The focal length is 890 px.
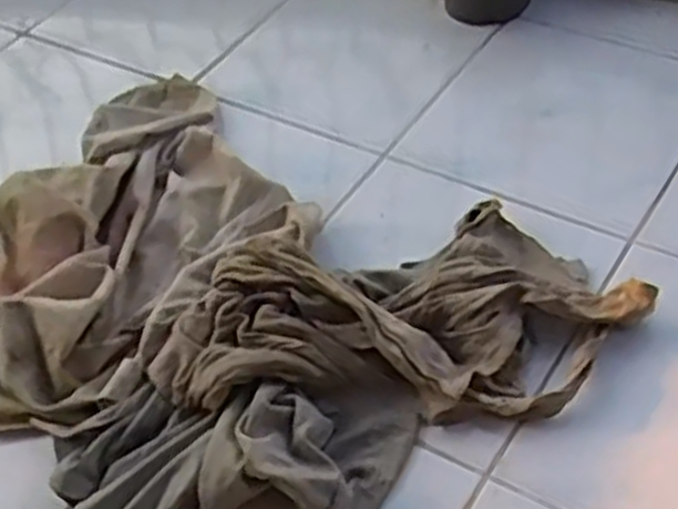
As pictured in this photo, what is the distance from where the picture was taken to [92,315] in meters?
0.854

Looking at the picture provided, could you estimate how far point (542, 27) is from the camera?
3.715 ft

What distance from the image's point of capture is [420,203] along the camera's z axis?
0.973 m

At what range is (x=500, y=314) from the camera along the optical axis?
777 millimetres

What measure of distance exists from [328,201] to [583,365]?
1.548 feet

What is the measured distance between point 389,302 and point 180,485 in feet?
0.794

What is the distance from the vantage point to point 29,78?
1.968 metres

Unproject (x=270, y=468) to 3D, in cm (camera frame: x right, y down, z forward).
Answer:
(-5.3, 16.9, 70.4)

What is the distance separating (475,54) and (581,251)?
1.267 feet

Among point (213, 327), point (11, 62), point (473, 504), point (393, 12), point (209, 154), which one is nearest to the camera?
point (473, 504)

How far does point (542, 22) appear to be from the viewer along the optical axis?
1155 millimetres

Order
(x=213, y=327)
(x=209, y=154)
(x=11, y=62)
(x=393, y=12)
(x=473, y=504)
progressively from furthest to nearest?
(x=11, y=62) → (x=393, y=12) → (x=209, y=154) → (x=213, y=327) → (x=473, y=504)

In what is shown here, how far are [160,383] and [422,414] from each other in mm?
233

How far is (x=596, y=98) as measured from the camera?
1159mm

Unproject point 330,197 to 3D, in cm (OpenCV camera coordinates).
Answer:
(-0.8, -7.0, 113.5)

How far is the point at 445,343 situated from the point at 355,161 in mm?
370

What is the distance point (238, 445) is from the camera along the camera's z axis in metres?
0.718

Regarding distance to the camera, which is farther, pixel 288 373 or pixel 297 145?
pixel 297 145

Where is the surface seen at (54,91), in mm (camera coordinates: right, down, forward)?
(-587, -338, 1991)

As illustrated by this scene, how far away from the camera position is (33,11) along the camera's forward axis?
5.751 feet

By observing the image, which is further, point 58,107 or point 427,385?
point 58,107

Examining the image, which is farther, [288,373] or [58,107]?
[58,107]

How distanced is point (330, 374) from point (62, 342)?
251mm
